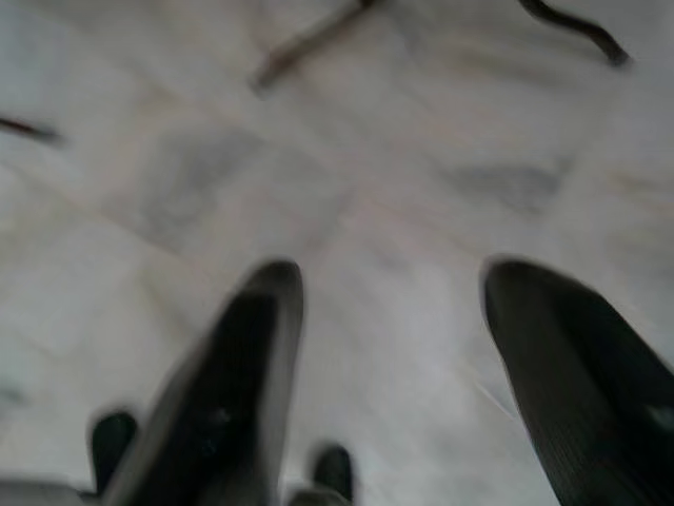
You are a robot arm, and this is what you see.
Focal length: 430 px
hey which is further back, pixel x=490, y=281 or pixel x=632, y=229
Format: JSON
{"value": "pixel x=632, y=229"}

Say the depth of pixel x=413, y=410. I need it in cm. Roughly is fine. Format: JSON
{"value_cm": 62}

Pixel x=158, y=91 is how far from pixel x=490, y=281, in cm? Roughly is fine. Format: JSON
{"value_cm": 86}

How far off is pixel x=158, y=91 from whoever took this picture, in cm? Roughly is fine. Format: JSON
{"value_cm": 81}

